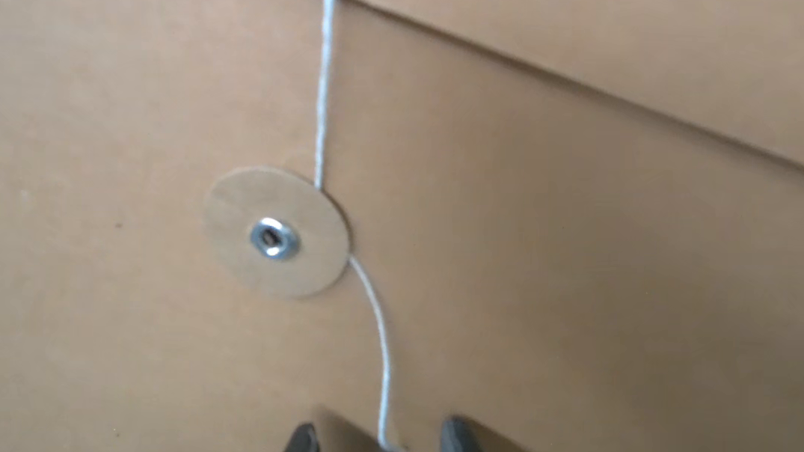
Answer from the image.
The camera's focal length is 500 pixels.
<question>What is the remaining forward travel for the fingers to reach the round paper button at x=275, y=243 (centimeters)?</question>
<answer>0.5</answer>
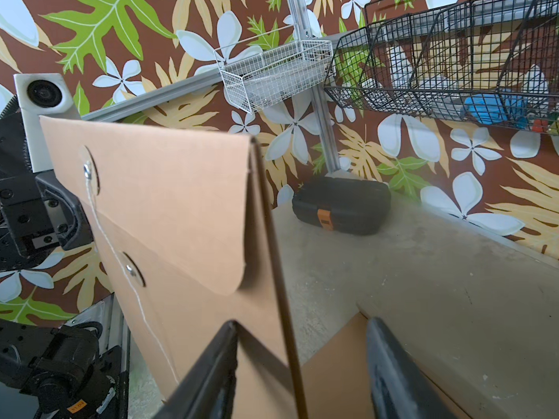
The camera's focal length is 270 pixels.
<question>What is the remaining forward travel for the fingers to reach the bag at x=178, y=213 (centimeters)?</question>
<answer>1.6</answer>
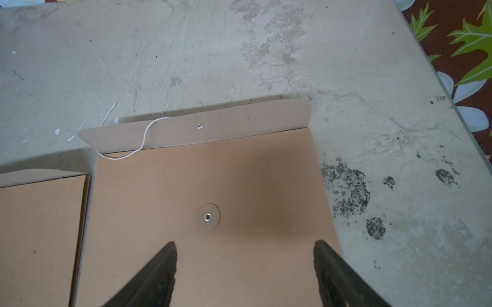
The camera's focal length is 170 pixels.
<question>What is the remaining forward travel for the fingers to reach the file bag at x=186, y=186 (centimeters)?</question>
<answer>8.9</answer>
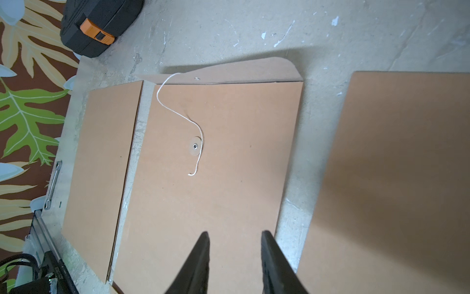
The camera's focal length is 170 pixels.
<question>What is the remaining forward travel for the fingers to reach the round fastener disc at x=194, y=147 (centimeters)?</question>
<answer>13.8</answer>
